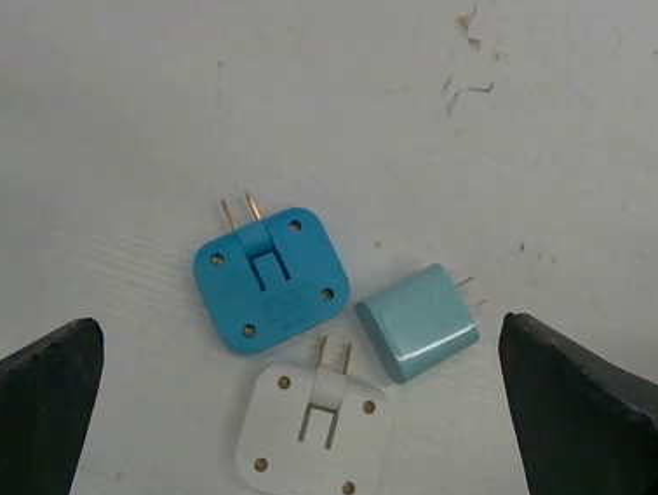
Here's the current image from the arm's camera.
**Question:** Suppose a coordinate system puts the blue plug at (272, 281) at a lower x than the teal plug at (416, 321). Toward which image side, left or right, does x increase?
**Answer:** right

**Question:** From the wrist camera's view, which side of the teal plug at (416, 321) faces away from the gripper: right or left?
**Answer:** right

